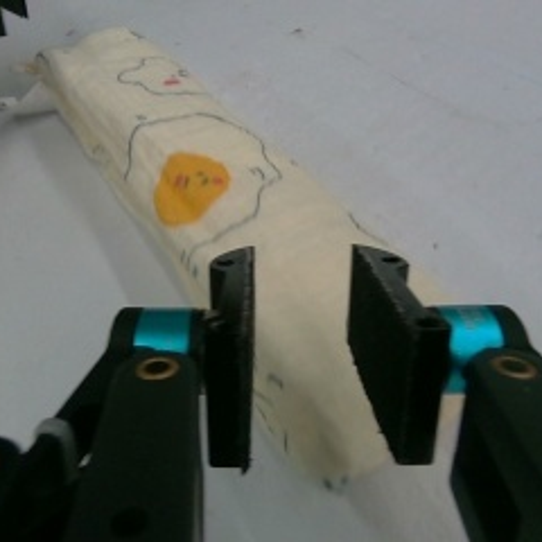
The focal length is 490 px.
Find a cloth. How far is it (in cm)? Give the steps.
Pixel: (222, 197)
Endpoints: (180, 277), (319, 188)
Span in the image = sqrt((319 - 180)^2 + (277 - 188)^2) = 165 px
True span: about 6.9 cm
Depth = focal length * true span / span in the image = 490 * 6.9 / 165 = 20.5 cm
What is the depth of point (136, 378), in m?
0.064
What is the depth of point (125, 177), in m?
0.238
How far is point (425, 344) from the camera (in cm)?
7.1
